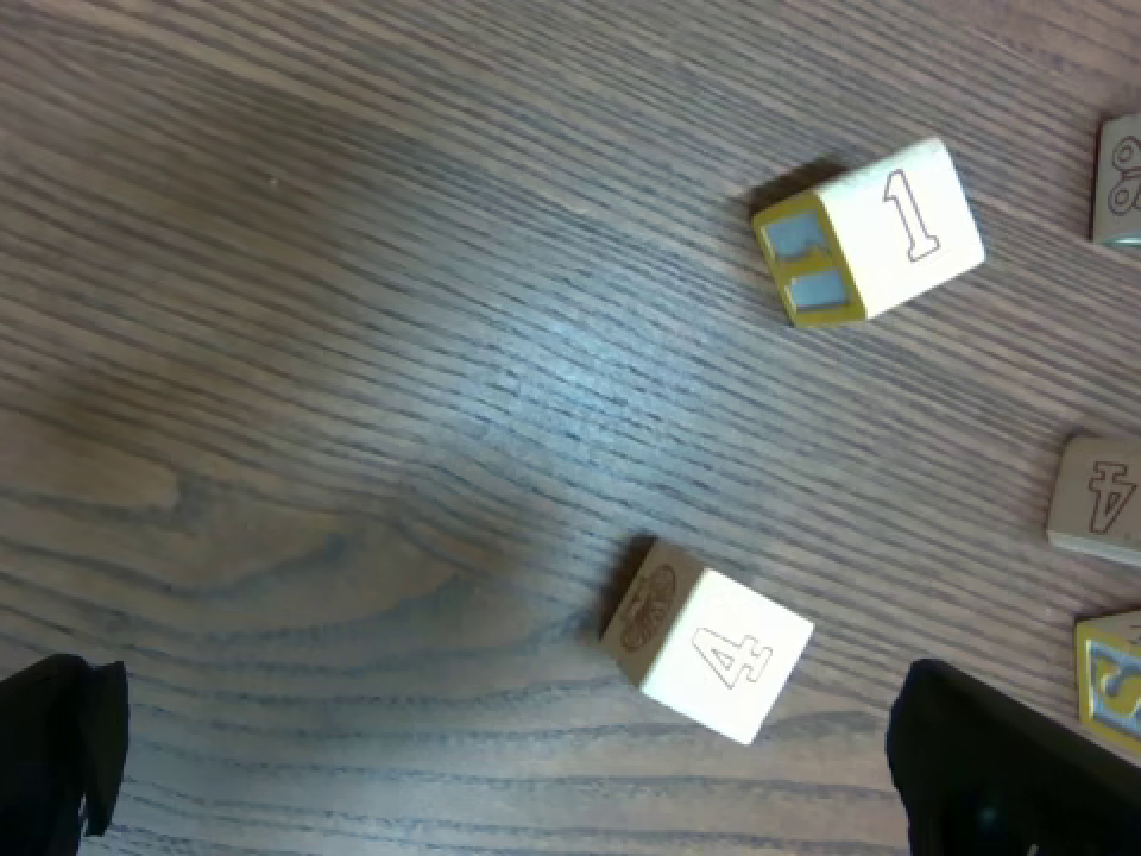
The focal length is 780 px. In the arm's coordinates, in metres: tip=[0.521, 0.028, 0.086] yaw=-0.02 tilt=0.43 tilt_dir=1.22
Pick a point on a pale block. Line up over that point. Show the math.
Pale block: pixel (704, 643)
Spot straight below the gripper: (416, 555)
Gap right in the picture ≈ 0.058 m
Gap up in the picture ≈ -0.013 m
Picture right, in the arm's axes = (cos(yaw), sin(yaw)) = (cos(-0.02), sin(-0.02)) = (1.000, -0.020)
Picture up, in the arm's axes = (-sin(yaw), cos(yaw)) = (0.020, 1.000)
Move = gap right × picture right + gap up × picture up = 0.058 × (1.000, -0.020) + (-0.013) × (0.020, 1.000) = (0.058, -0.014) m
Target = tip + move = (0.521, 0.028) + (0.058, -0.014) = (0.579, 0.014) m
Length of the move = √(0.058² + (-0.014)²) = 0.060 m
Lined up before the move (within 0.02 m)? 0.060 ≥ 0.02, so no
